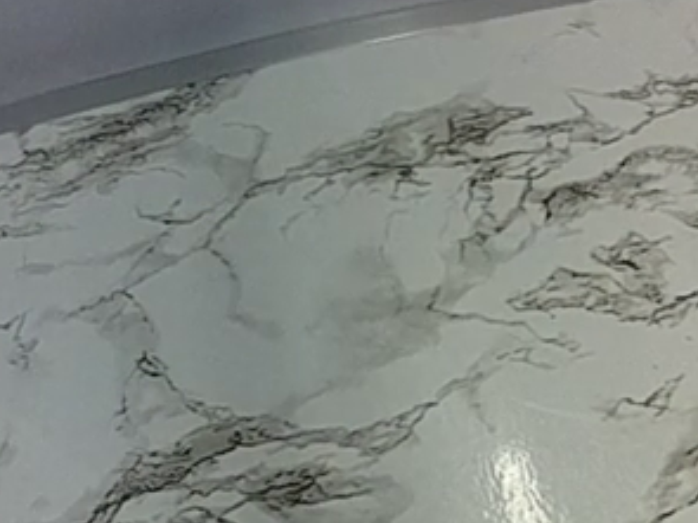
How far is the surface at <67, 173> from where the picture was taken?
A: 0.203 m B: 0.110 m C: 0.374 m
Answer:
C: 0.374 m
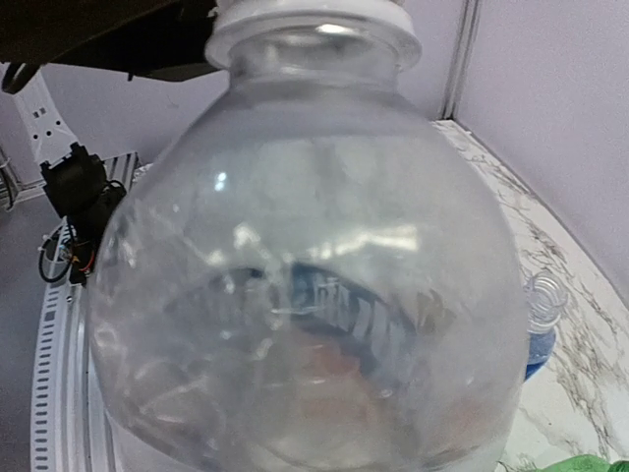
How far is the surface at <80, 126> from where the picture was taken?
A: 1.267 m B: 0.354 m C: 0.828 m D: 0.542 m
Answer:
D: 0.542 m
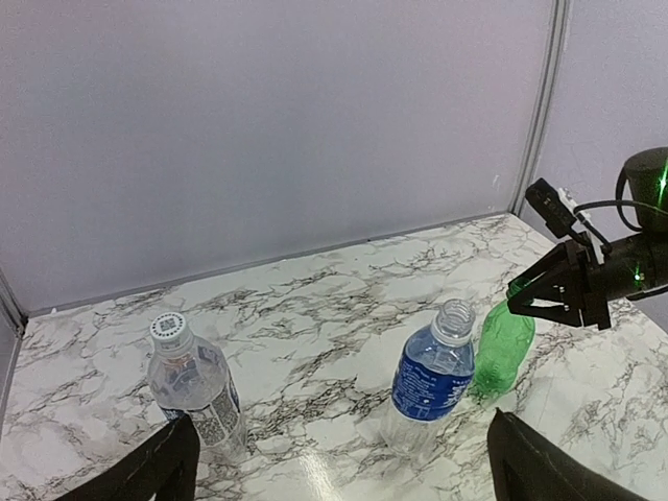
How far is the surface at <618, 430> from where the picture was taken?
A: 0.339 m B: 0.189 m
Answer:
A: 0.339 m
